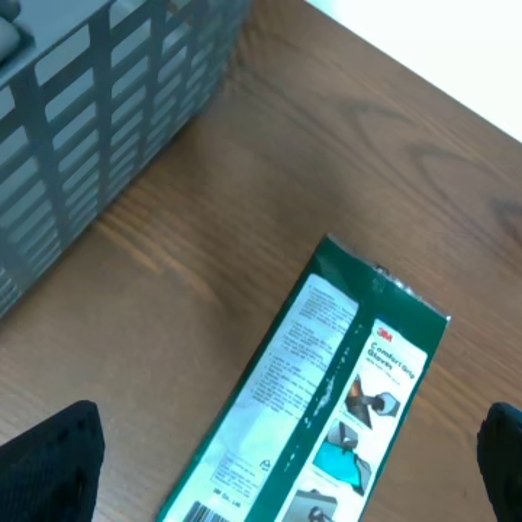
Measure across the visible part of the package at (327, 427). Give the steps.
Real size: about 13.5 cm
Opposite edges: (243, 378), (385, 462)
Apparent size = sqrt((385 - 243)^2 + (462 - 378)^2) = 165 px
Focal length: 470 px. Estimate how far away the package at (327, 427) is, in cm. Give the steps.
Depth = focal length * real size / apparent size = 470 * 13.5 / 165 = 38.5 cm
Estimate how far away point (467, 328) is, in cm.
45.3
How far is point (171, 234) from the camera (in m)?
0.40
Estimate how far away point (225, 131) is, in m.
0.45
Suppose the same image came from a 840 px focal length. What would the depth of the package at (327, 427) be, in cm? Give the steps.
Depth = focal length * real size / apparent size = 840 * 13.5 / 165 = 68.7 cm
